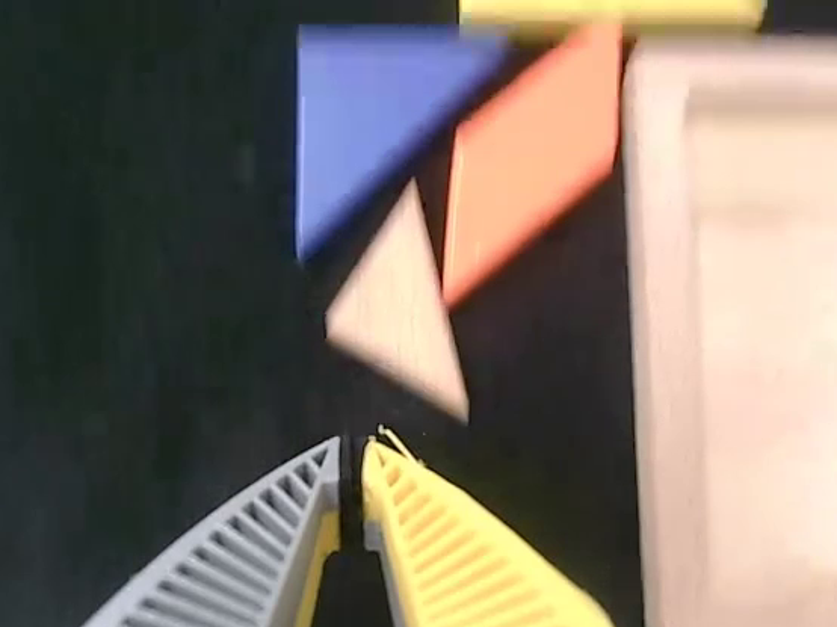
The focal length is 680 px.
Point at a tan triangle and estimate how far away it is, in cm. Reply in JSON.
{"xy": [396, 310], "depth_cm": 15.2}
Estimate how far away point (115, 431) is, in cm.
14.9
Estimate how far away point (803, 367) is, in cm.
14.7
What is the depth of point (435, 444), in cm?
14.6
